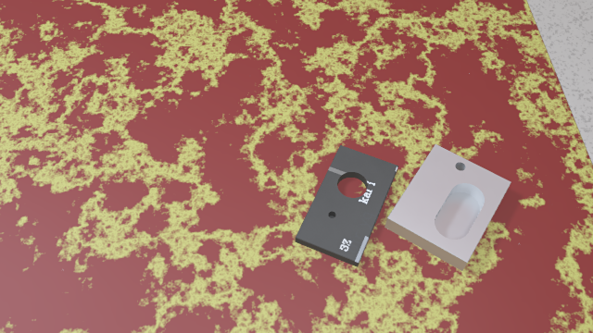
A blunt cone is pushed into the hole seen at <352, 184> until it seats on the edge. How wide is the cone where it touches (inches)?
1.0
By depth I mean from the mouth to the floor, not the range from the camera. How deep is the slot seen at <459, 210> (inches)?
0.6
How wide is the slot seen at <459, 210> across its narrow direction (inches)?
1.1
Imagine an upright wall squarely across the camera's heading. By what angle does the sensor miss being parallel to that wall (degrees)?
57
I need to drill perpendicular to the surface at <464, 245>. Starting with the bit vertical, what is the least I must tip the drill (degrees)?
0
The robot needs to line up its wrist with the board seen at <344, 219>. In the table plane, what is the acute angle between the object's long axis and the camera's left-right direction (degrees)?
66
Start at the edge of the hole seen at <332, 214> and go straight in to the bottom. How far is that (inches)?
0.3
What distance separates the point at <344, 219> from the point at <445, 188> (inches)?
3.6
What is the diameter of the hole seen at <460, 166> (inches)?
0.4
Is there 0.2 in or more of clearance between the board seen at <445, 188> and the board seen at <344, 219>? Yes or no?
Yes.
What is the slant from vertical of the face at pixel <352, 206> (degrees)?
90
